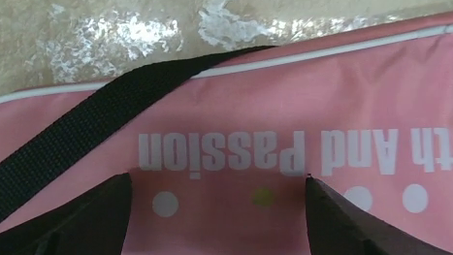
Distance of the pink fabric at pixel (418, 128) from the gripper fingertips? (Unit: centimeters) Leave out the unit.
9.0
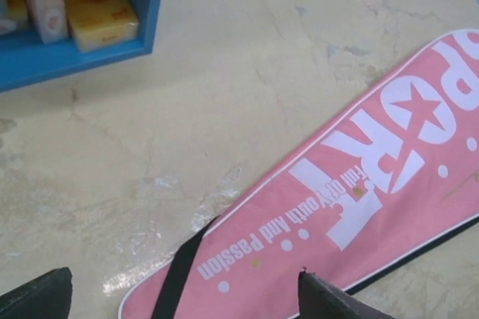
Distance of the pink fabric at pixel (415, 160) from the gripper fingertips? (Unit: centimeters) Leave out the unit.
41.0
